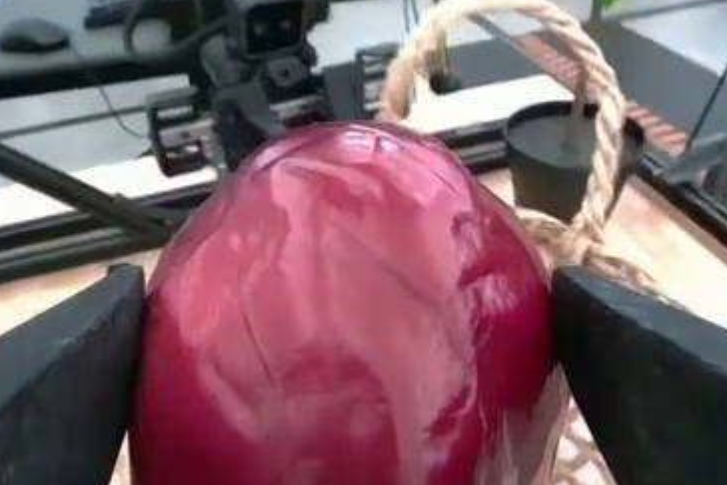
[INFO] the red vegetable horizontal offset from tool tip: 5 millimeters to the left
